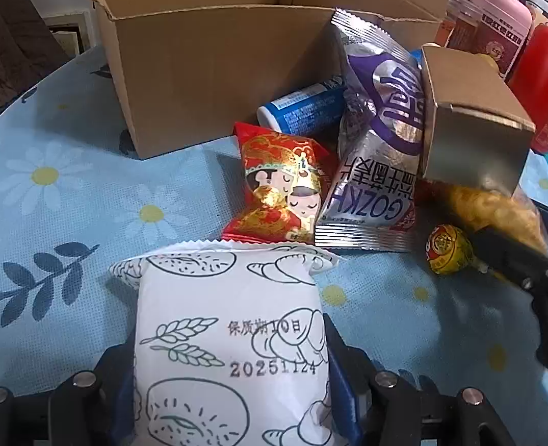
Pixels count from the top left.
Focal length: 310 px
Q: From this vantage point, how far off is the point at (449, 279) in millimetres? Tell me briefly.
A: The distance from the camera to the point at (449, 279) is 154 millimetres.
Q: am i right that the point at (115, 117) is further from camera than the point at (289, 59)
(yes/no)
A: yes
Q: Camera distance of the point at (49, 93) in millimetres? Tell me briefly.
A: The depth of the point at (49, 93) is 179 millimetres.
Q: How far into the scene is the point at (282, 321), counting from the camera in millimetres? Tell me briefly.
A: The point at (282, 321) appears at a camera distance of 82 millimetres.
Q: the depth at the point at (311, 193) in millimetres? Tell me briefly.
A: The estimated depth of the point at (311, 193) from the camera is 143 millimetres.
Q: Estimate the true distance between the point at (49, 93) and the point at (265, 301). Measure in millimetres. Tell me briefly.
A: The distance separating the point at (49, 93) and the point at (265, 301) is roughly 228 millimetres.
